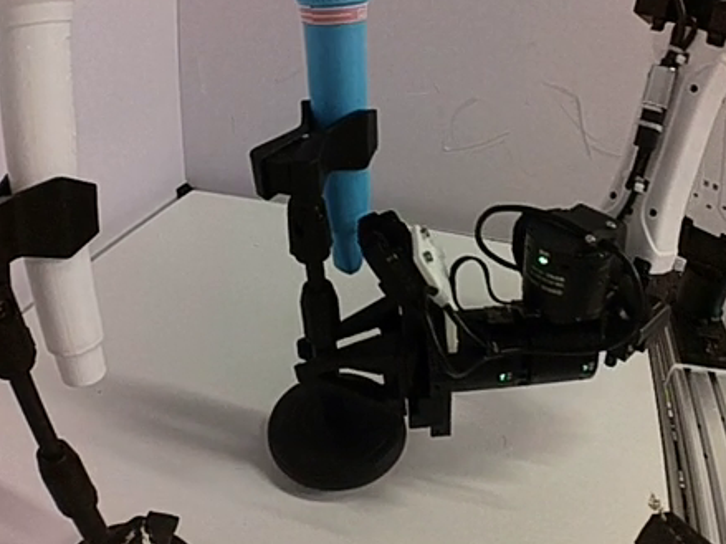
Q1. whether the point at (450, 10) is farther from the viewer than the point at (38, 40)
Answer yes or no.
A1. yes

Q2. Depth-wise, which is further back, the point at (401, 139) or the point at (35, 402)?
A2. the point at (401, 139)

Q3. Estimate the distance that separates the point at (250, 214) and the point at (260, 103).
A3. about 0.178 m

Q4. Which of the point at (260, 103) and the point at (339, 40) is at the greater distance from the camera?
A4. the point at (260, 103)

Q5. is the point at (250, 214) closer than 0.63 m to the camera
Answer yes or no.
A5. no

